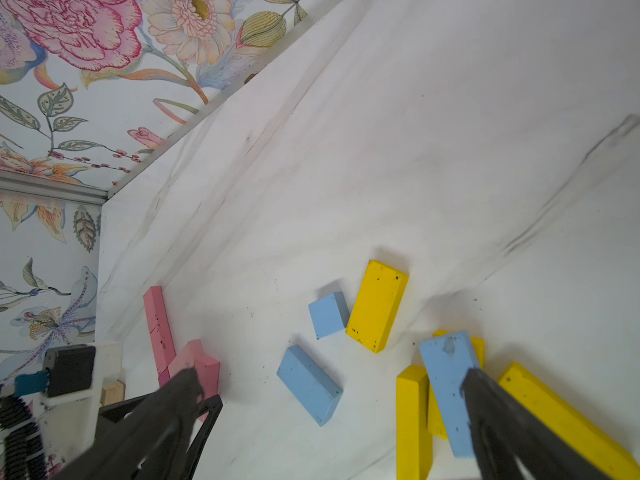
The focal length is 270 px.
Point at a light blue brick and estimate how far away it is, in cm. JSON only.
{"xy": [306, 380], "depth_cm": 23.8}
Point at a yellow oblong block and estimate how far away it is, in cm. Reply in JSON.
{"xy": [414, 439], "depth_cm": 16.9}
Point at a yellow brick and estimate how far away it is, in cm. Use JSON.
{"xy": [384, 282], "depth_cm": 20.7}
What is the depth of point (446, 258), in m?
0.199
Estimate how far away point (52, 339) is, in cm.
54.9
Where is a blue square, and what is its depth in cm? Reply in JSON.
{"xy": [330, 314], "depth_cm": 23.2}
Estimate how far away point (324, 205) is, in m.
0.266
